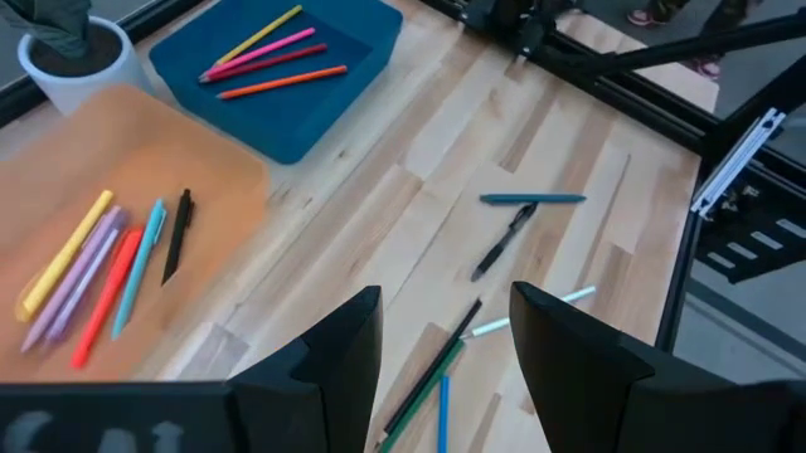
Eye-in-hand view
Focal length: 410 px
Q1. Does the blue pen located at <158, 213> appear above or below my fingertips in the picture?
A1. The blue pen located at <158, 213> appears above the fingertips in the picture.

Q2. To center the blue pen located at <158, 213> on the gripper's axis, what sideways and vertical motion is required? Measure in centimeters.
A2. Move the gripper 26.3 centimetres to the left and 6.8 centimetres down.

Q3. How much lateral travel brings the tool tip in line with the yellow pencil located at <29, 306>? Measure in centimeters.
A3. Maybe 33.9 centimetres to the left.

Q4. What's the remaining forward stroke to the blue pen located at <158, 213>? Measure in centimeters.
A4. Around 29.3 centimetres forward.

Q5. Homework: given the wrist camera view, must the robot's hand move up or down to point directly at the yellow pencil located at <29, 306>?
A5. Down, toward the yellow pencil located at <29, 306>.

